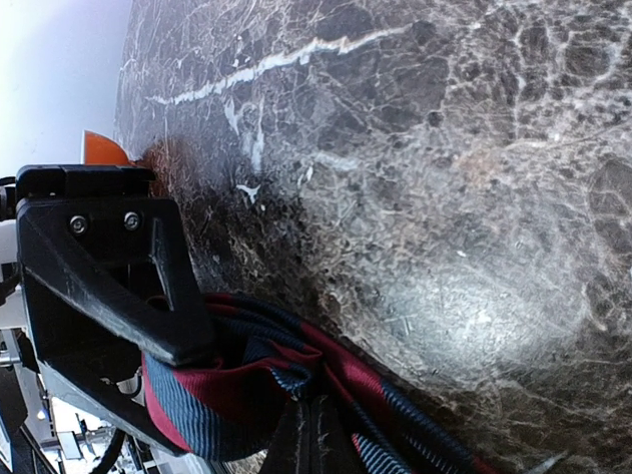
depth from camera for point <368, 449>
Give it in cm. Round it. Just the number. 8
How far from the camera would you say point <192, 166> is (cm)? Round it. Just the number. 17
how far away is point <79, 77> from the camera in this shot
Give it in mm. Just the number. 435
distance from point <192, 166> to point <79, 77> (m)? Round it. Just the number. 0.48
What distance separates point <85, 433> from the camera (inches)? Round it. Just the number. 83
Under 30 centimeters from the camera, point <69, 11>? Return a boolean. False
